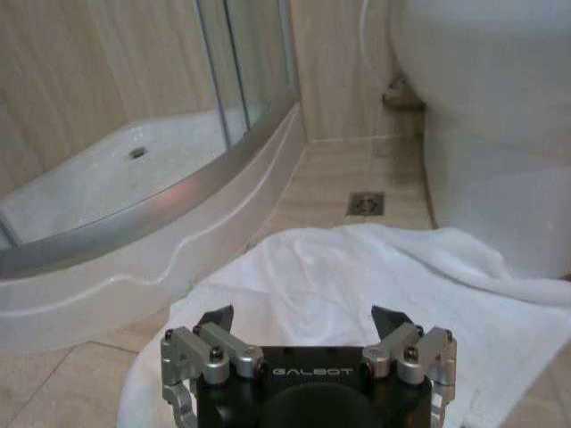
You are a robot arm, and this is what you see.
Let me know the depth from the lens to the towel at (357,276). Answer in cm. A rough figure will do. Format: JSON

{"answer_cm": 59}

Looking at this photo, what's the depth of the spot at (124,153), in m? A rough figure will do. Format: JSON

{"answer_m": 1.21}

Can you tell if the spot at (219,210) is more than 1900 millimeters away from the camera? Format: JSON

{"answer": false}

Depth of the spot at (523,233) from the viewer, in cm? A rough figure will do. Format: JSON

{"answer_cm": 49}

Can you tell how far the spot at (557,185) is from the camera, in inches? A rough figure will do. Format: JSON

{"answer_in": 18}

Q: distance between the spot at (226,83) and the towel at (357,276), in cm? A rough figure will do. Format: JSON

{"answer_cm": 50}

